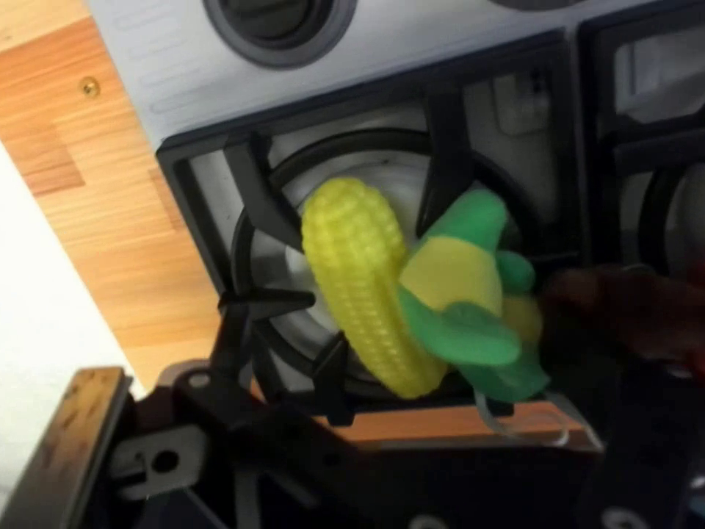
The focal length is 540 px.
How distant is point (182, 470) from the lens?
94mm

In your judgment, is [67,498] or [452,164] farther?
[452,164]

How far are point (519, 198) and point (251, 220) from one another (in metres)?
0.091

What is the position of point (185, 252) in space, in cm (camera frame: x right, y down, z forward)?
(-7.7, -0.6, 24.3)

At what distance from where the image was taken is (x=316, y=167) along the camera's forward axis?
0.610ft

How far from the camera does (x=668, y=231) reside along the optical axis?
0.594ft

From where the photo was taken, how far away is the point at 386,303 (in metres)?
0.185

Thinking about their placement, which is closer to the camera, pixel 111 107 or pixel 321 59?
pixel 321 59

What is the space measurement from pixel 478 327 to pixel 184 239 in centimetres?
14.8

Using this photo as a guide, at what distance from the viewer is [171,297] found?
0.856 ft

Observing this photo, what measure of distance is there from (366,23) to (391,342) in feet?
0.344

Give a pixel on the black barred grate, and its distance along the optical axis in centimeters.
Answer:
(449,139), 16.7 centimeters

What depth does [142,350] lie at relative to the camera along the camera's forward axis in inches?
11.29

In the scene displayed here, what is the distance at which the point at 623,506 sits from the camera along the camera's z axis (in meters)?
0.073

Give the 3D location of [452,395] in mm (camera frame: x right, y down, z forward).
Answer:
(41, 55, 229)

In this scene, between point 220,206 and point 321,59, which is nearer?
point 321,59

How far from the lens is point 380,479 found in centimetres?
7.9

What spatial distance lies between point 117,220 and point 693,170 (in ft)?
0.721
